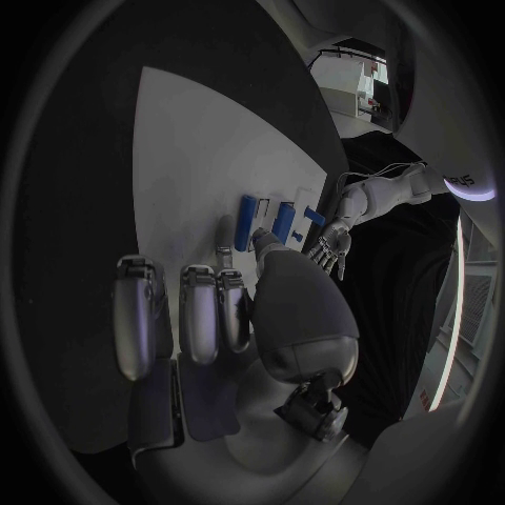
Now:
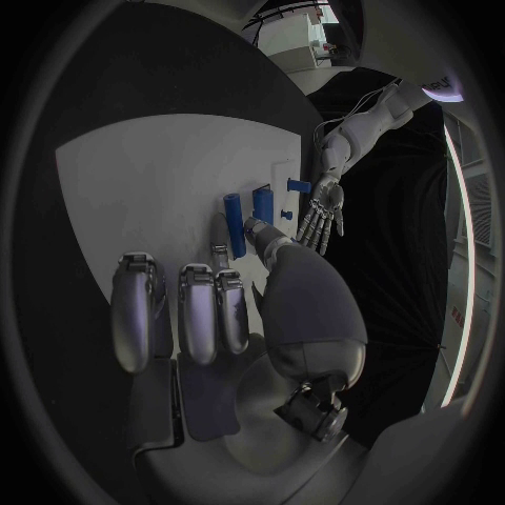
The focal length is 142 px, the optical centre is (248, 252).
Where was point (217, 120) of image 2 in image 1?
[269, 129]
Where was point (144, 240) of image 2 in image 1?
[184, 196]
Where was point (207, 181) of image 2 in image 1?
[247, 175]
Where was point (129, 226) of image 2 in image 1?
[176, 177]
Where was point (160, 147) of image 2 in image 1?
[222, 126]
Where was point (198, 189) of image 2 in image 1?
[239, 178]
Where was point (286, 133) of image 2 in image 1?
[315, 164]
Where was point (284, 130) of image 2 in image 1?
[315, 163]
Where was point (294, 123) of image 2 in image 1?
[324, 160]
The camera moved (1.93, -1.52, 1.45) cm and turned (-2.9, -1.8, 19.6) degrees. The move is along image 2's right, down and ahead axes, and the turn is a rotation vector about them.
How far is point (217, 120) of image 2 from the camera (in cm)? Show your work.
In image 1: (269, 129)
Lens distortion: too large to triangulate
Depth by eye ≈ 11.6 cm
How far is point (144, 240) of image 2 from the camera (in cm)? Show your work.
In image 1: (184, 196)
Lens distortion: too large to triangulate
Depth by eye ≈ 8.9 cm
